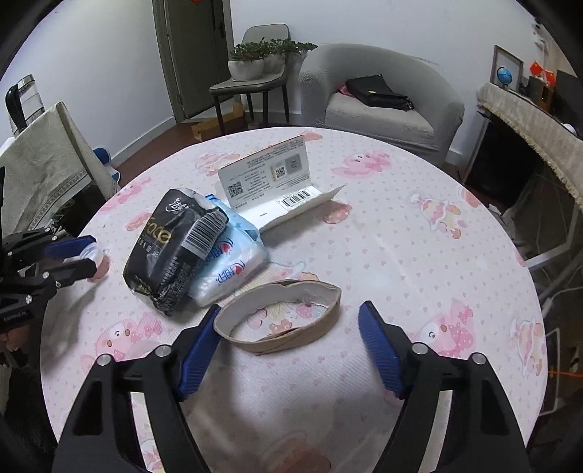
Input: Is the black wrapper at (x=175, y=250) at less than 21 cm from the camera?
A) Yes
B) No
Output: A
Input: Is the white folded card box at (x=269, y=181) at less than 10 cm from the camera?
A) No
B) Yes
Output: A
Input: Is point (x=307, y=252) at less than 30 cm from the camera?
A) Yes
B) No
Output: A
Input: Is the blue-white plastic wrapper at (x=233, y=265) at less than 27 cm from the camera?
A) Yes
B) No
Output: A
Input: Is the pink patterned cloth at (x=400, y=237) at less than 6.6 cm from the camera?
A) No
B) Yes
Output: A
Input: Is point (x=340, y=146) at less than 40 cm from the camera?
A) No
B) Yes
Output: B
